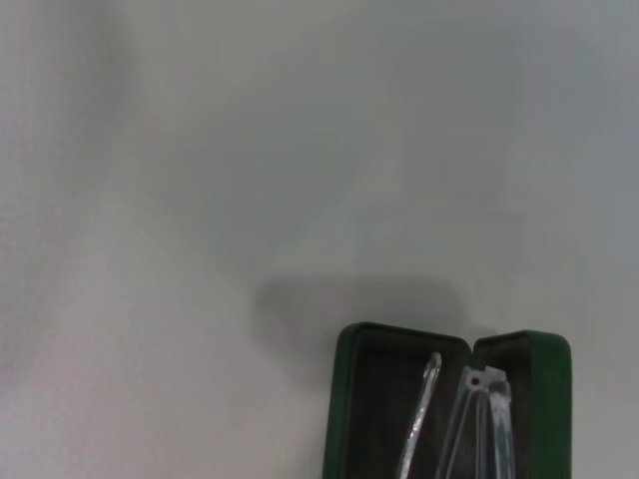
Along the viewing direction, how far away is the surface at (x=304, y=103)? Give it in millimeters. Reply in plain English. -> Estimated at 309 millimetres.
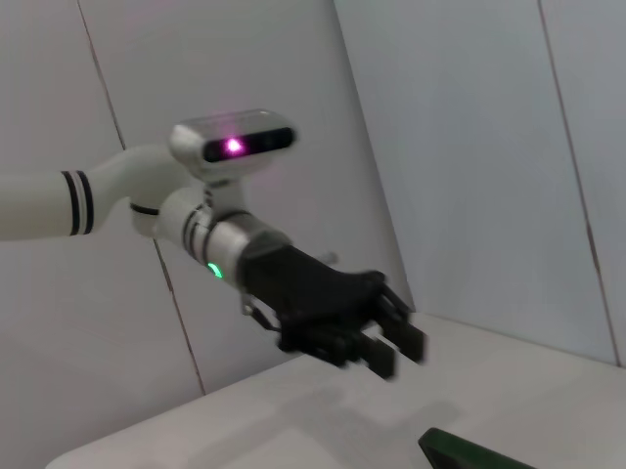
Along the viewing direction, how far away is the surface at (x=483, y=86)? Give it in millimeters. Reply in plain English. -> Estimated at 718 millimetres.
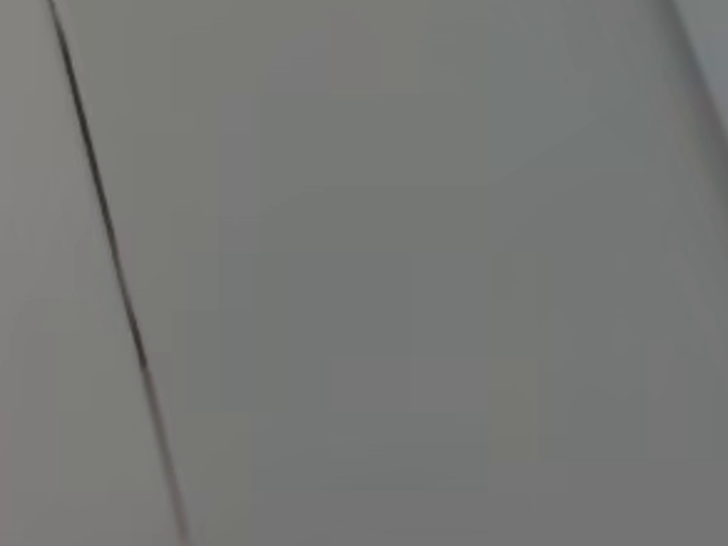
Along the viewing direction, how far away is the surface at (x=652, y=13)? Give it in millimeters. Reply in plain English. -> Estimated at 809 millimetres.
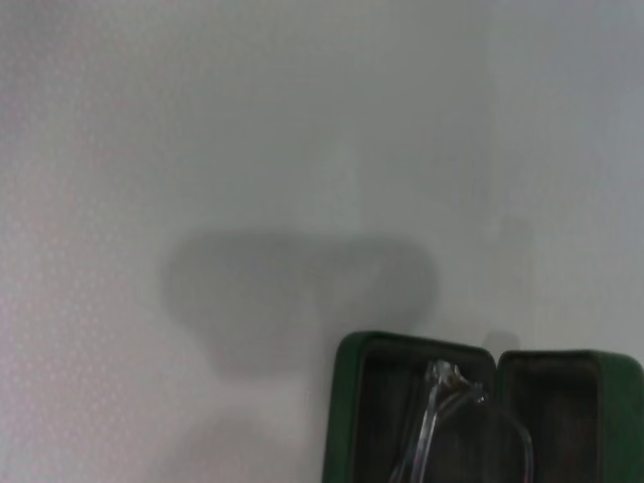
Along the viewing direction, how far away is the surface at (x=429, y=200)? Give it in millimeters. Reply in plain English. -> Estimated at 272 millimetres.
